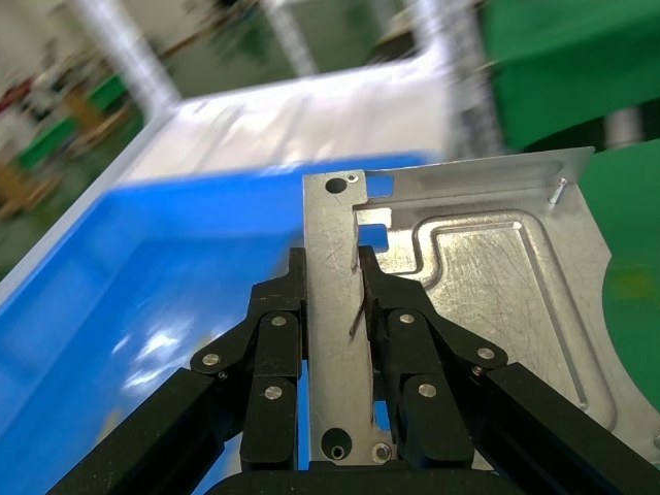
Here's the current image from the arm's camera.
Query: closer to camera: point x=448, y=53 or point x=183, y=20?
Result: point x=448, y=53
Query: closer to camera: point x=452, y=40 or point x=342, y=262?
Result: point x=342, y=262
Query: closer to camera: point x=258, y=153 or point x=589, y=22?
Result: point x=258, y=153
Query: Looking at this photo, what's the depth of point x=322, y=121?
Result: 59.2 cm
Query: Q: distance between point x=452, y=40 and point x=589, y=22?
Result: 78.0 cm
